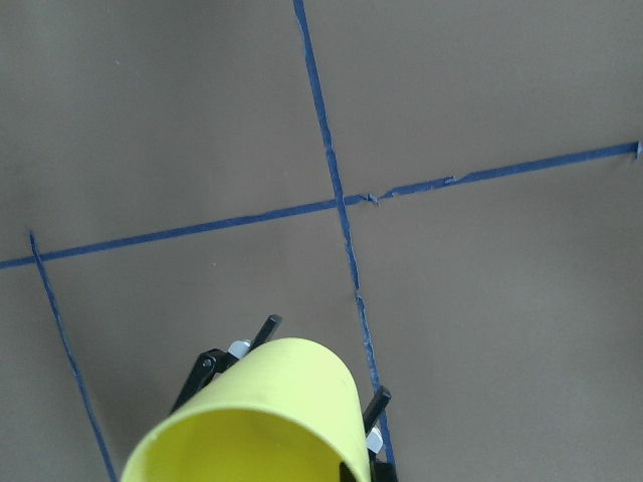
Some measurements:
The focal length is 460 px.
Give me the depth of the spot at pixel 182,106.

52.2 centimeters

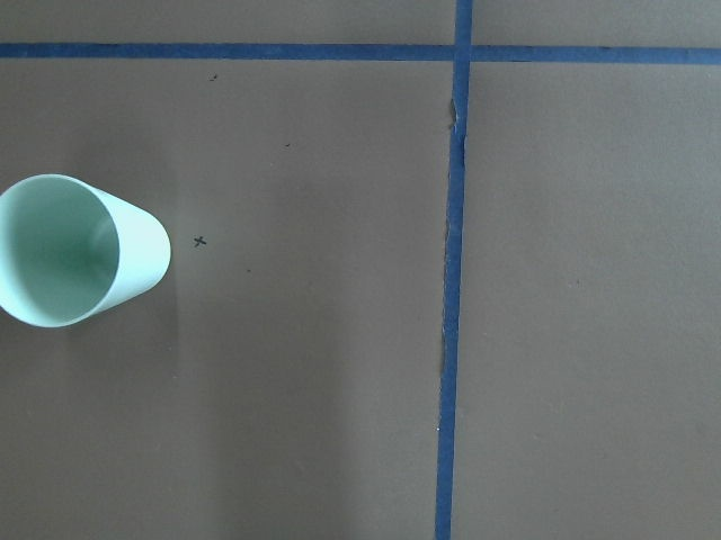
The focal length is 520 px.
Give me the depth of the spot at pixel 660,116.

32.1 centimeters

